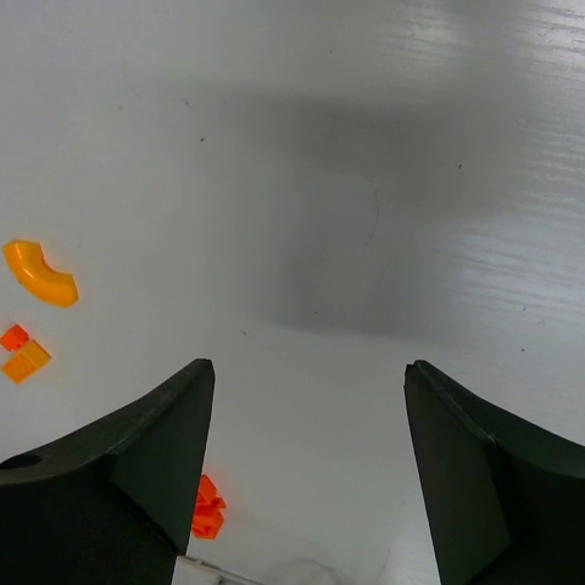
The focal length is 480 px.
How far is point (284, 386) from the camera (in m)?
0.25
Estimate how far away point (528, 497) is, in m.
0.07
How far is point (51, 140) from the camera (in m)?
0.21
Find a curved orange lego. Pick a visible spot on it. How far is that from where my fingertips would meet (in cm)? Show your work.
Where the fingertips would meet: at (308, 368), depth ≈ 14.9 cm
Curved orange lego: at (49, 285), depth ≈ 25.3 cm
Forward = object depth - fingertip depth = 25.3 - 14.9 = 10.4 cm
Right of the fingertips ≈ -13.9 cm
Down from the fingertips ≈ -2.8 cm
Total distance = sqrt(forward^2 + right^2 + down^2) = sqrt(10.4^2 + (-13.9)^2 + (-2.8)^2) = 17.6 cm
